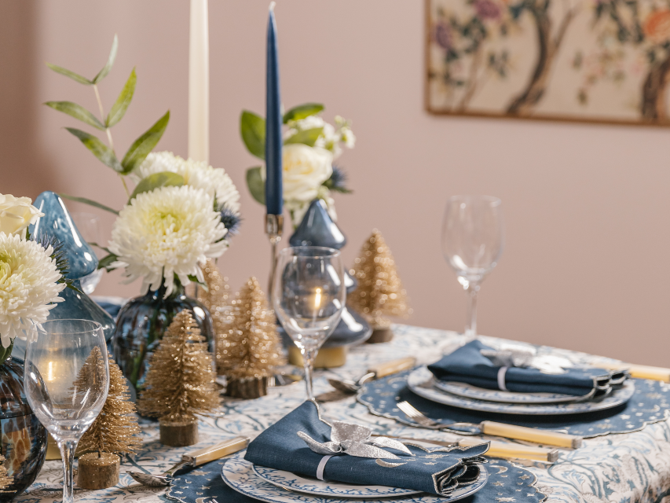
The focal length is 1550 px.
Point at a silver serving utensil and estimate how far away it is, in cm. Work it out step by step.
Location: (189, 462)
Opposite edges: (138, 482), (247, 440)
Apparent size = sqrt((247 - 138)^2 + (482 - 440)^2) = 117 px
Physical size: about 12.3 cm
Depth = focal length * physical size / apparent size = 1550 * 12.3 / 117 = 162.9 cm
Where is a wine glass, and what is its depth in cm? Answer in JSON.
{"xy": [67, 395], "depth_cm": 141.3}
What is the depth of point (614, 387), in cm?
188.3
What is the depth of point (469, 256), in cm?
212.3
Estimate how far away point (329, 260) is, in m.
1.752
